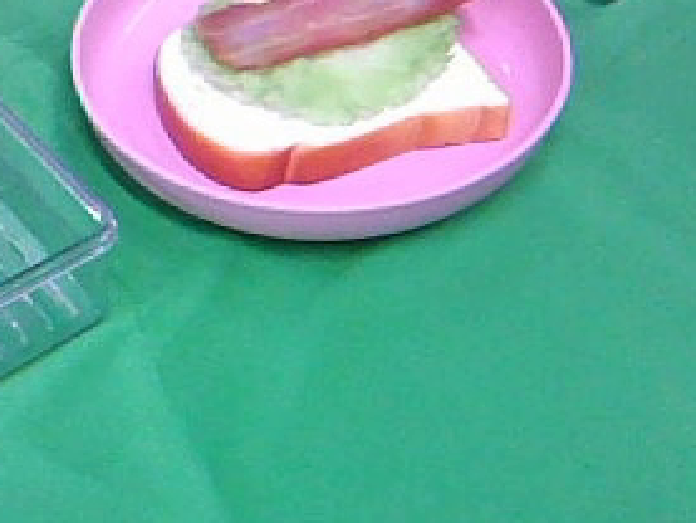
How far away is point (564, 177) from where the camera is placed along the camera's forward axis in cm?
53.0

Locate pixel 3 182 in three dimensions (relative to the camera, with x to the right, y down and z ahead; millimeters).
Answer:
(-140, -33, 493)

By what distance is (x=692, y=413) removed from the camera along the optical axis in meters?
0.451

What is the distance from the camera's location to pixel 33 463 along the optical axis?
41.3 centimetres

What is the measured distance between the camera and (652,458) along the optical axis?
1.431 feet

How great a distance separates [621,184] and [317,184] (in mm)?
124

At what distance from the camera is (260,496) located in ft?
1.354

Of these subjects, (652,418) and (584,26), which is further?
(584,26)

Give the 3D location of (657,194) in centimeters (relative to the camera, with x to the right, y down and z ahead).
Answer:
(12.4, -2.7, 52.6)

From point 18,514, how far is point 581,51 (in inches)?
13.24

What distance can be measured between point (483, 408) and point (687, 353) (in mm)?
80

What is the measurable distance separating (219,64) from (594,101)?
0.166 metres

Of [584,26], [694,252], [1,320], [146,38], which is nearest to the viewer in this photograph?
[1,320]

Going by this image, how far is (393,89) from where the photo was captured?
0.522 m

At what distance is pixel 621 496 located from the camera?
0.425 meters

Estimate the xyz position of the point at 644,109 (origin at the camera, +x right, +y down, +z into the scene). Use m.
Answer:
(0.127, -0.065, 0.562)

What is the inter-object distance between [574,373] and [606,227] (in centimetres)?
7.8

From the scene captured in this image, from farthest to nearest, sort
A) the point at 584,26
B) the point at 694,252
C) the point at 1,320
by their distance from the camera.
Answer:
the point at 584,26 > the point at 694,252 > the point at 1,320

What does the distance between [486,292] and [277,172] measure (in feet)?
0.318

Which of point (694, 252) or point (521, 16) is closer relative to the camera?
point (694, 252)

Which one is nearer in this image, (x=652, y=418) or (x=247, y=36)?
(x=652, y=418)

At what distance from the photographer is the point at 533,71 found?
54.4cm

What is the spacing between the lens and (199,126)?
0.505 m
